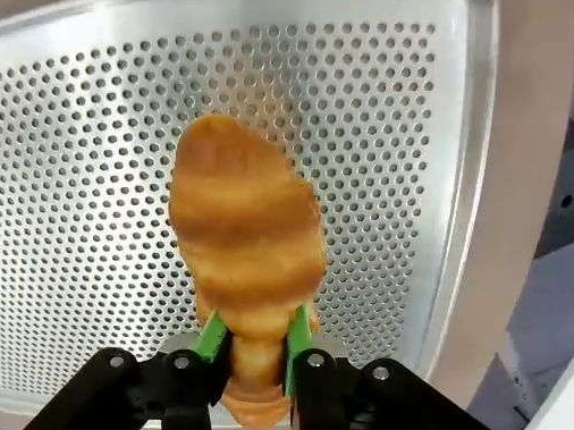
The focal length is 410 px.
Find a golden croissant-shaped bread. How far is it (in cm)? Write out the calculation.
Pixel: (244, 216)
Opposite edges: (194, 283), (323, 246)
Size in the image = sqrt((323 - 194)^2 + (283 - 246)^2) = 134 px
True size: about 4.0 cm
Depth = focal length * true size / size in the image = 410 * 4.0 / 134 = 12.2 cm
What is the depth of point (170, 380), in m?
0.092
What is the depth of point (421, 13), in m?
0.164
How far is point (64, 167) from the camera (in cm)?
19.6
